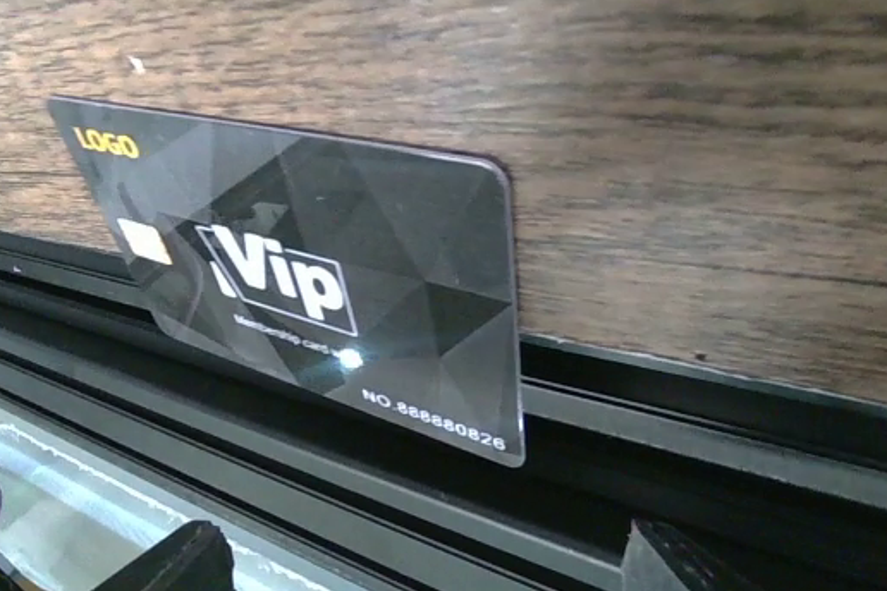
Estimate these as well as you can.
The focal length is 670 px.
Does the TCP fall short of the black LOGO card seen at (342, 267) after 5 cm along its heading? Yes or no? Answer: no
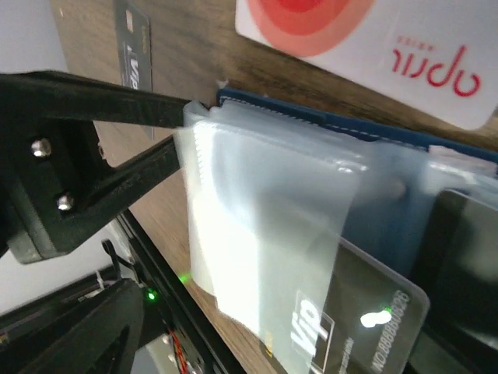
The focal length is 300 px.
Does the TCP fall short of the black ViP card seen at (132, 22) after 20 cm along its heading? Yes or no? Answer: no
